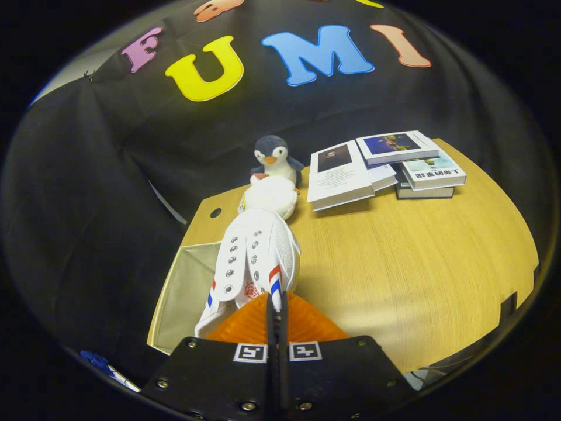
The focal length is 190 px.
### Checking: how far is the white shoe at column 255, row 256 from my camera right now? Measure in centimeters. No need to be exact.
16cm

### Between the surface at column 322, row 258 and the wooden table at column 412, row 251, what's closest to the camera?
the wooden table at column 412, row 251

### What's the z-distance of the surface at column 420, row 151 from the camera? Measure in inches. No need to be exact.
16in

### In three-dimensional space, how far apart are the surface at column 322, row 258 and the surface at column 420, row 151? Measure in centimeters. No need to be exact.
44cm

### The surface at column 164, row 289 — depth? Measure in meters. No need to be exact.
0.29m

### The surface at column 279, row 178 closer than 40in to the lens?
yes

